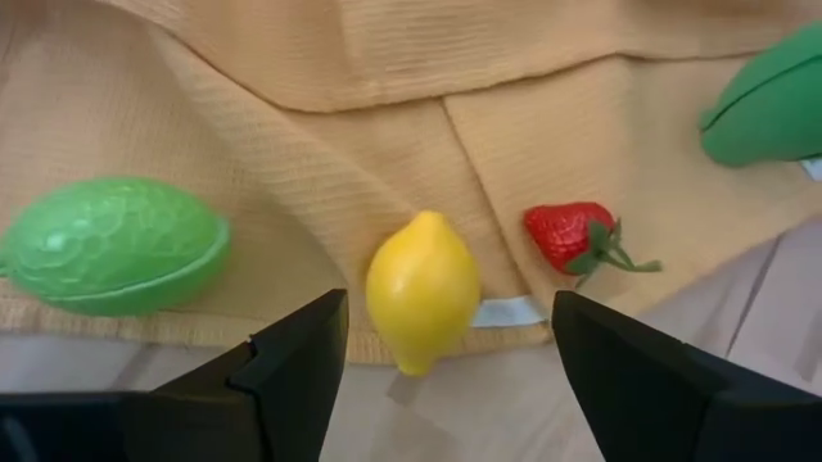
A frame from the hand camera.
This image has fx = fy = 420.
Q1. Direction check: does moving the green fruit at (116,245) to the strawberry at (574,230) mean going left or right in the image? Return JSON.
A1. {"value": "right"}

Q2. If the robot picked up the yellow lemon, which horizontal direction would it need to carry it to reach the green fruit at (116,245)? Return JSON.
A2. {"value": "left"}

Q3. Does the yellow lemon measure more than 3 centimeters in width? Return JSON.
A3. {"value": true}

